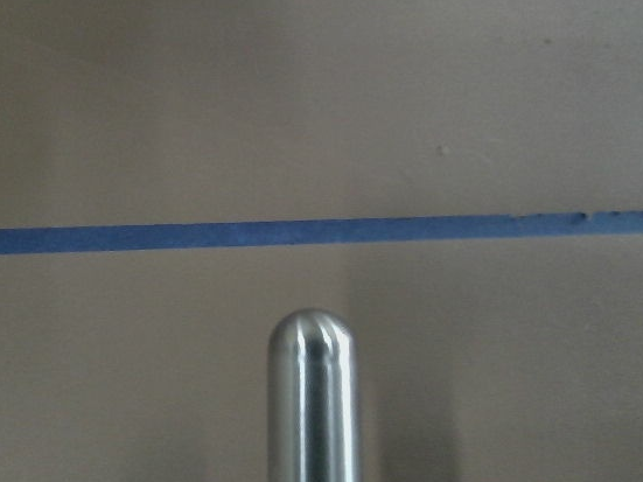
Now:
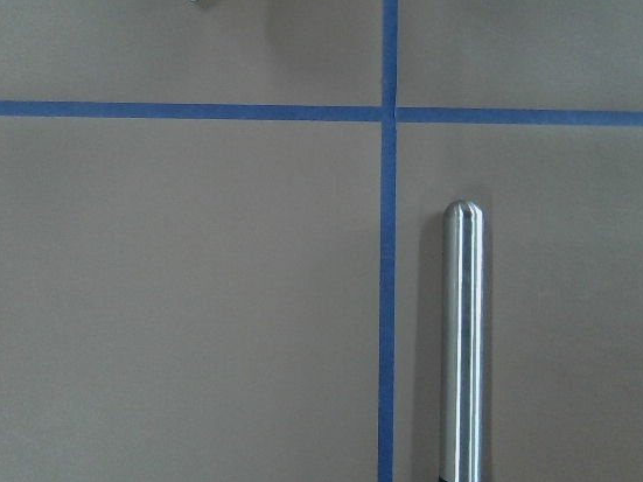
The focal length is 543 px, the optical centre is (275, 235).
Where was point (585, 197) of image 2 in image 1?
[267, 367]
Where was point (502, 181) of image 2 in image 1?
[123, 349]
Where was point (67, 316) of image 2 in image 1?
out of view
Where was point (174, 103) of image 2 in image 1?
out of view
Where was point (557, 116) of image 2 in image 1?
[214, 233]
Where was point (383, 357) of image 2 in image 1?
out of view
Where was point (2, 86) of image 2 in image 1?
out of view
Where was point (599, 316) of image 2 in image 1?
out of view
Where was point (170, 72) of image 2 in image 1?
out of view
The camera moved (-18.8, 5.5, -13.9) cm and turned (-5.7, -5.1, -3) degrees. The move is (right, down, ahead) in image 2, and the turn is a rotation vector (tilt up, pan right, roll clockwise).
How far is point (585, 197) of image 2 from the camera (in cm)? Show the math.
In image 1: (267, 367)
Lens distortion: small
With the camera's turn undone = (267, 367) rotated by (5.7, 5.1, 3) degrees = (310, 312)
Shift in x = 310 − 585 = -275 px
Pixels from centre = 310 − 275 = 35 px
Depth = (focal length × move right − pixels from centre × move ahead) / shift = (543 × (-18.8) − 35 × (-13.9)) / (-275) = (-10208.4 − (-486.5)) / (-275) = -9721.9 / (-275) = 35.4 cm
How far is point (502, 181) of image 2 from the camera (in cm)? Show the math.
In image 1: (123, 349)
Lens distortion: small
With the camera's turn undone = (123, 349) rotated by (5.7, 5.1, 3) degrees = (172, 285)
Shift in x = 172 − 502 = -330 px
Pixels from centre = 172 − 275 = -103 px
Depth = (focal length × move right − pixels from centre × move ahead) / shift = (543 × (-18.8) − (-103) × (-13.9)) / (-330) = (-10208.4 − 1431.7) / (-330) = -11640.1 / (-330) = 35.3 cm
